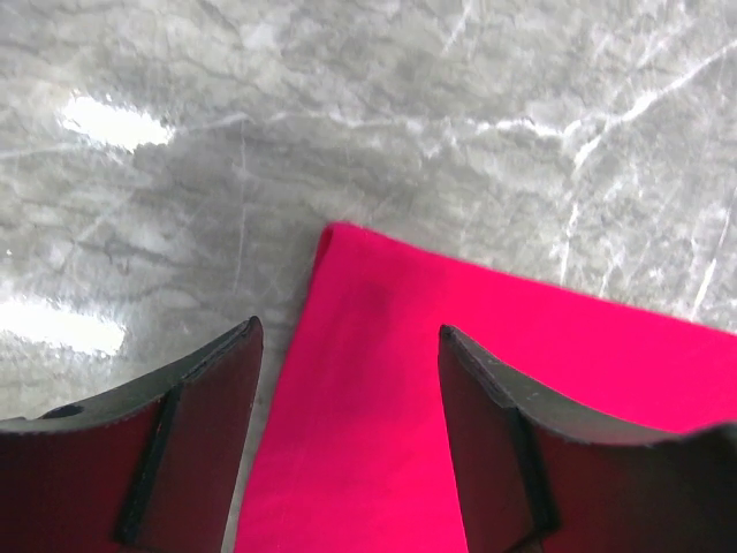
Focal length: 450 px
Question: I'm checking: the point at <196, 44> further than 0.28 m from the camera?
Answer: Nope

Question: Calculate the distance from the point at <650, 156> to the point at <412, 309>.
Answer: 0.166 m

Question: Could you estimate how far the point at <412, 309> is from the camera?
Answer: 0.212 m

